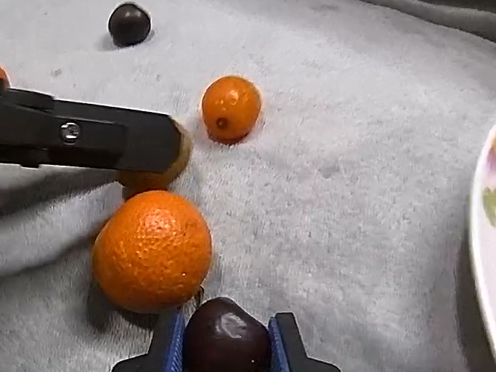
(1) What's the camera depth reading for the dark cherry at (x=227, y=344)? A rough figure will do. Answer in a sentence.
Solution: From the viewpoint of this photo, the dark cherry at (x=227, y=344) is 0.11 m away.
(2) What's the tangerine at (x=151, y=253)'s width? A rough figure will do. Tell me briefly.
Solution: In reality, the tangerine at (x=151, y=253) is 0.04 m wide.
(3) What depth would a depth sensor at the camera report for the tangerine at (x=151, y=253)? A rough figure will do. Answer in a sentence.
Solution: The distance between the camera and the tangerine at (x=151, y=253) comes out to 0.12 m.
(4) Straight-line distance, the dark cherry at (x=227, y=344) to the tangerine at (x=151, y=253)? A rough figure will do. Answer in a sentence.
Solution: Taking depth into account, the dark cherry at (x=227, y=344) and the tangerine at (x=151, y=253) are 0.03 m apart.
